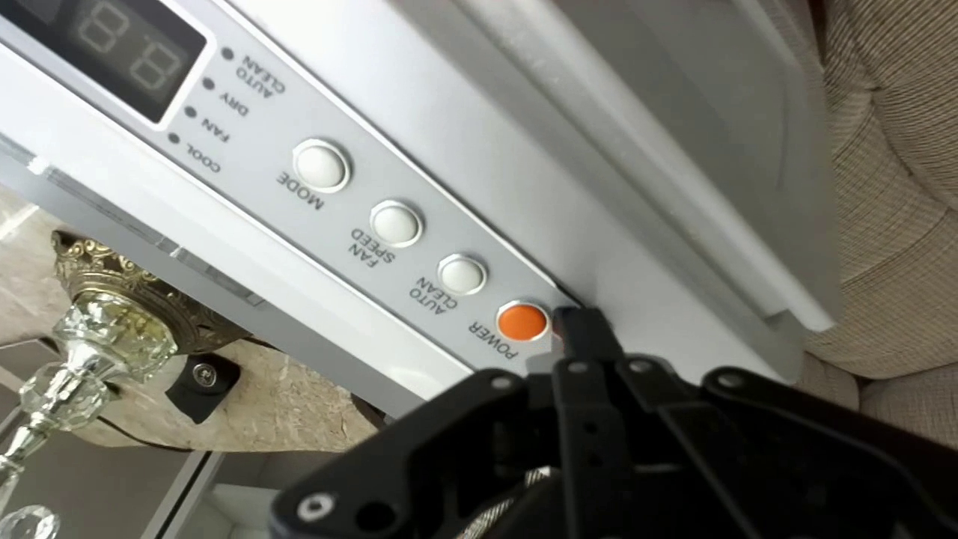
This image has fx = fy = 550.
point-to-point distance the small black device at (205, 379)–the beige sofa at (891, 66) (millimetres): 831
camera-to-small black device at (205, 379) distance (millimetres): 756
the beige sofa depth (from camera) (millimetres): 426
